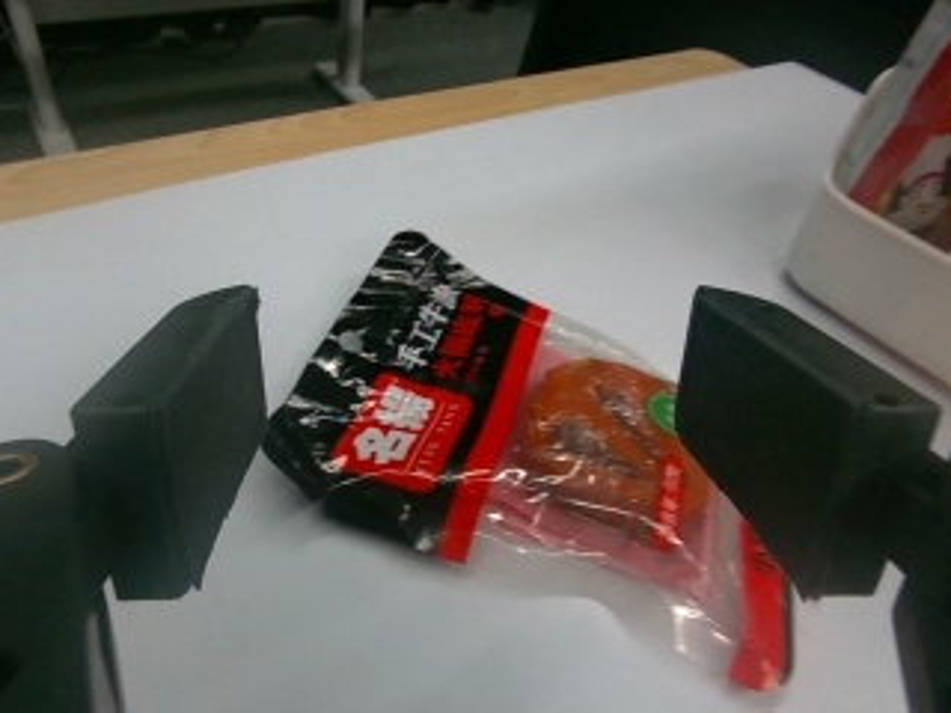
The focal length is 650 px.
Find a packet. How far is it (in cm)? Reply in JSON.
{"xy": [471, 423], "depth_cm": 19.9}
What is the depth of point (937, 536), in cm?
6.6
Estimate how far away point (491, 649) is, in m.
0.167
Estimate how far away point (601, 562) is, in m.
0.183
